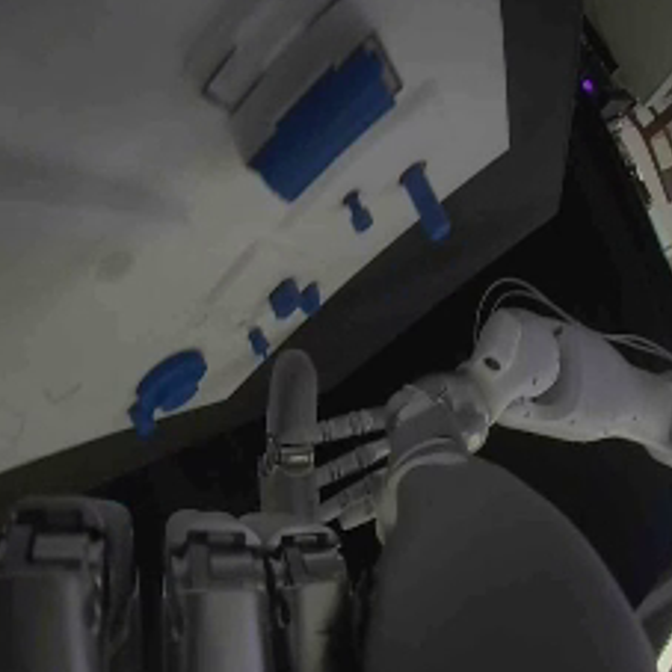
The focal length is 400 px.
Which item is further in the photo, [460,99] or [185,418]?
[185,418]

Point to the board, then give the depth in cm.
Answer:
(108, 155), 13.7 cm

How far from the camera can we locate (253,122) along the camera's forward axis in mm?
154

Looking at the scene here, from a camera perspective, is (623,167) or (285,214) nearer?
(285,214)

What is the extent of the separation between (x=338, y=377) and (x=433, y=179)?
0.54m

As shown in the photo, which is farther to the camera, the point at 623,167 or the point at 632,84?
the point at 623,167

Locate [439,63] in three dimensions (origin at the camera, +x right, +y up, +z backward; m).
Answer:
(0.052, 0.120, -0.200)

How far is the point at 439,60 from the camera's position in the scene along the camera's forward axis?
199 millimetres

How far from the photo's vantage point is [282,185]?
16.6cm

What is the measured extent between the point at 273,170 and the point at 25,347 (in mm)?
138

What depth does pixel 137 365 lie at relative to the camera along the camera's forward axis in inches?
10.74

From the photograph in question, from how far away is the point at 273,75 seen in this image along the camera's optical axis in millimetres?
143

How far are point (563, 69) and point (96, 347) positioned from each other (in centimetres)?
35.6

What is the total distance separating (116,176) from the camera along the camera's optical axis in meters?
0.15

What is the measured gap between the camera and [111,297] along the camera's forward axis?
19.1 cm

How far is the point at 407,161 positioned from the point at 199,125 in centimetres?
14.6

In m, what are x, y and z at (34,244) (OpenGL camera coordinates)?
(-0.113, 0.035, -0.131)

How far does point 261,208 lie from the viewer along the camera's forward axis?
8.89 inches
